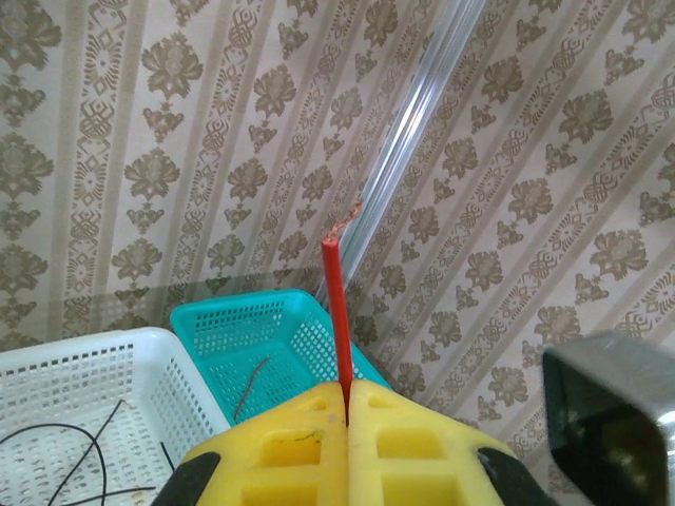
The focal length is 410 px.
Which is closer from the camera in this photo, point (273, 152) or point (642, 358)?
point (642, 358)

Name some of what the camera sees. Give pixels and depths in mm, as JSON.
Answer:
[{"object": "white basket", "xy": [85, 369], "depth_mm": 508}, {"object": "teal basket", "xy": [254, 317], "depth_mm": 716}]

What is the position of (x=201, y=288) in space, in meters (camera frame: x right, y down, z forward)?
(-0.235, 0.059, 0.694)

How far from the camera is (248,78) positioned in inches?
20.55

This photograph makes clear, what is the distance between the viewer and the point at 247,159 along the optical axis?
596 millimetres

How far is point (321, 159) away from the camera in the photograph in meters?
0.689

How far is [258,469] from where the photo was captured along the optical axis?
6.0cm

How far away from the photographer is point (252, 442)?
0.067m

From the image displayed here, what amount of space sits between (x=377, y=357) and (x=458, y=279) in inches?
10.33

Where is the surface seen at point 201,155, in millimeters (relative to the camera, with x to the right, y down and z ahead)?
(-185, -131, 546)

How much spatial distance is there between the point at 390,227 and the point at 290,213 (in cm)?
21.0

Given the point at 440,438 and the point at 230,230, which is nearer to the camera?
the point at 440,438

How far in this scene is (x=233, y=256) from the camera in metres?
0.697

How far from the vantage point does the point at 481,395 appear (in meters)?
0.708

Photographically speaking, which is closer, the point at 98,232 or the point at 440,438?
the point at 440,438

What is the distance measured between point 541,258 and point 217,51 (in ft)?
1.747

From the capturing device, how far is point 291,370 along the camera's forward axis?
2.384ft

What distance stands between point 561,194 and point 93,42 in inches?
24.03
